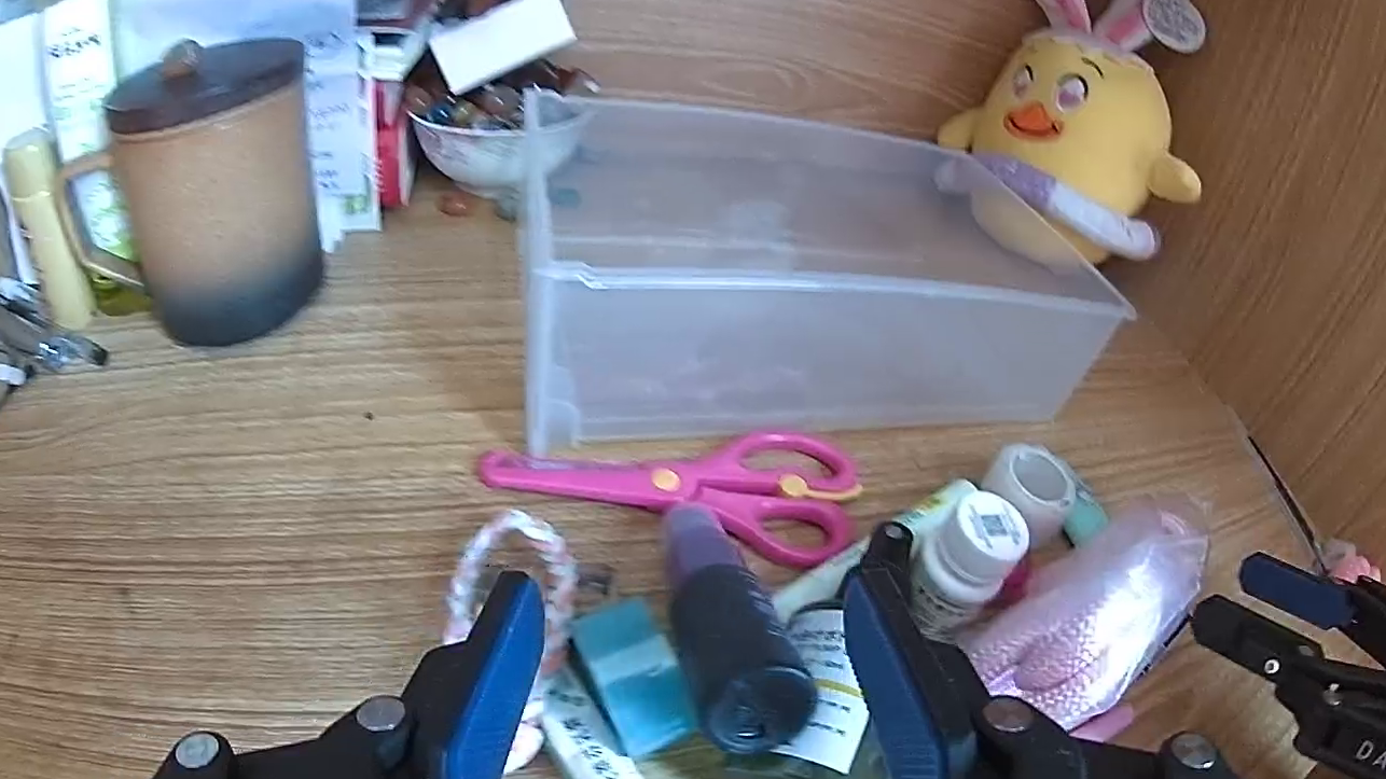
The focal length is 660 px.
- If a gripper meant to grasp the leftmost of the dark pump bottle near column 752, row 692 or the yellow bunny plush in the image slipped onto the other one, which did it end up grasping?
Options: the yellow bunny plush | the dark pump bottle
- the yellow bunny plush
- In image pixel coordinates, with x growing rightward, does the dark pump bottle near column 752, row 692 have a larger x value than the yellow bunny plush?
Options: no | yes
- no
